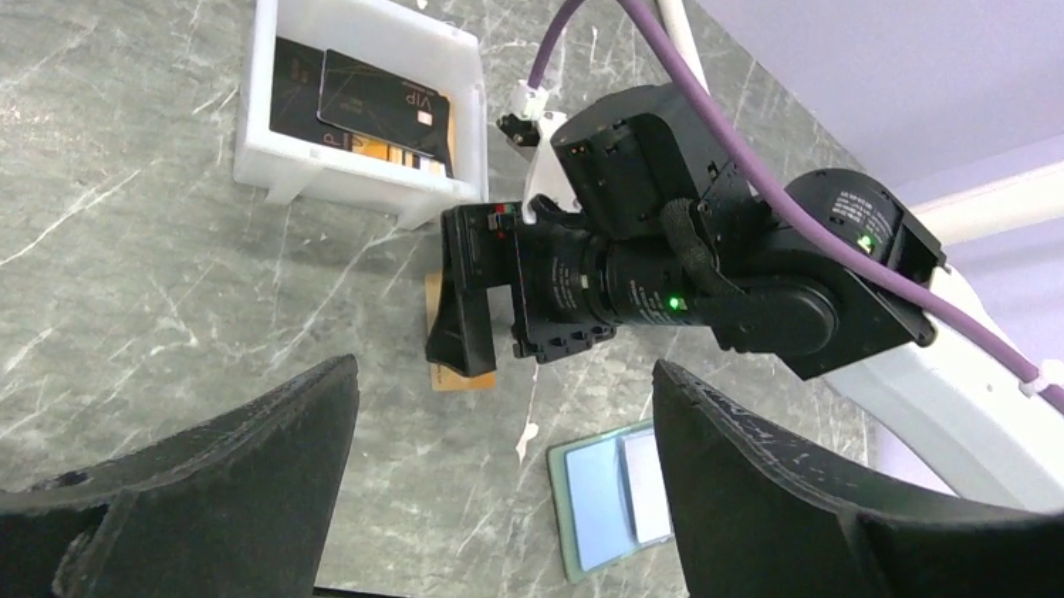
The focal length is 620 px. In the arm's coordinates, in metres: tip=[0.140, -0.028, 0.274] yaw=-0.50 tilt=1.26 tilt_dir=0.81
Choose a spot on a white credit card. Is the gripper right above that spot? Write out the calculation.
White credit card: pixel (641, 456)
Where the gripper would land: (224, 424)
Gap right in the picture ≈ 0.332 m
Gap up in the picture ≈ -0.009 m
Picture right, in the arm's axes = (cos(yaw), sin(yaw)) = (cos(-0.50), sin(-0.50)) = (0.878, -0.479)
Picture up, in the arm's axes = (-sin(yaw), cos(yaw)) = (0.479, 0.878)
Move = gap right × picture right + gap up × picture up = 0.332 × (0.878, -0.479) + (-0.009) × (0.479, 0.878) = (0.287, -0.167) m
Goal = tip + move = (0.140, -0.028) + (0.287, -0.167) = (0.427, -0.195) m
Length of the move = √(0.287² + (-0.167)²) = 0.332 m
Lined up (within 0.02 m)? 0.332 ≥ 0.02, so no
